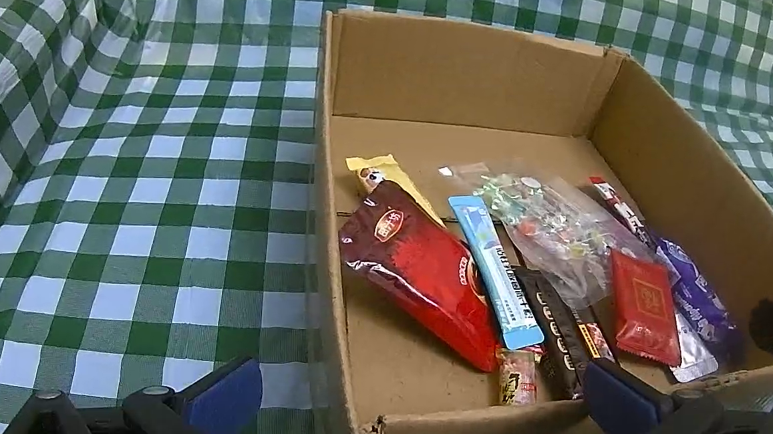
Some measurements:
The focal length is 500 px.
(1) depth from camera for the light blue stick
(Unit: centimeters) Roughly is fine. Not visible? Then just say 'not visible'.
Solution: 29
(2) depth from camera for the open cardboard box at (458, 90)
(Unit: centimeters) Roughly is fine. Not visible? Then just say 'not visible'.
Solution: 43
(3) Point to a large red pouch, then give the depth in centimeters. Not visible? Then just say 'not visible'.
Solution: (418, 282), 26 cm
